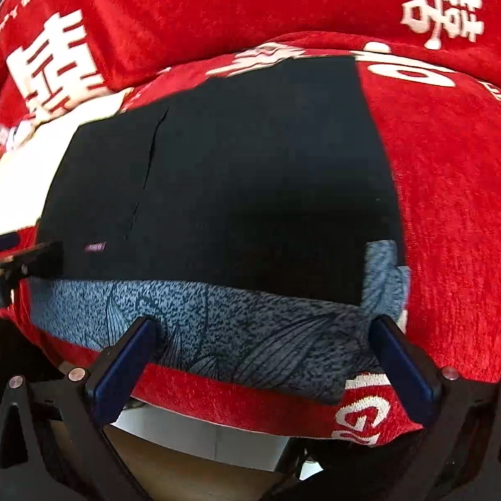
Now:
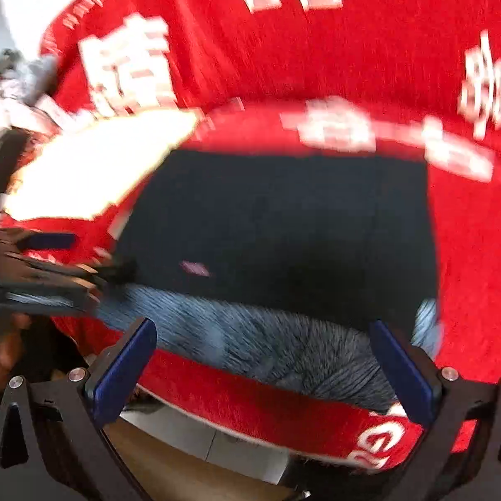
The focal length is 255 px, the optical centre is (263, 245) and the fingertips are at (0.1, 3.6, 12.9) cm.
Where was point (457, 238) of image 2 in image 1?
[416, 151]
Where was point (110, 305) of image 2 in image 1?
[44, 300]
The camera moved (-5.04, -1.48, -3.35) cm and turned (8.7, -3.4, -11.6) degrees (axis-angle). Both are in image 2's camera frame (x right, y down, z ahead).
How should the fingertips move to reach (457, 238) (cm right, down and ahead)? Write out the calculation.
In image 1: (416, 151)
Lens distortion: too large to triangulate
Depth by eye ≈ 20.2 cm
Right of the camera ≈ 19.7 cm
Down from the camera ≈ -0.7 cm
From the fingertips = (right, down, depth) − fingertips = (19.7, -0.7, 20.2) − (0.1, 3.6, 12.9) = (19.6, -4.3, 7.3) cm
Would closing now pinch that exact spot? no
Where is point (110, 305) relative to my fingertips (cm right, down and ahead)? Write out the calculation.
In image 1: (44, 300)
Lens distortion: too large to triangulate
Depth by eye ≈ 17.7 cm
Right of the camera ≈ -12.5 cm
Down from the camera ≈ 4.9 cm
From the fingertips = (right, down, depth) − fingertips = (-12.5, 4.9, 17.7) − (0.1, 3.6, 12.9) = (-12.6, 1.3, 4.8) cm
Would closing now pinch that exact spot? no
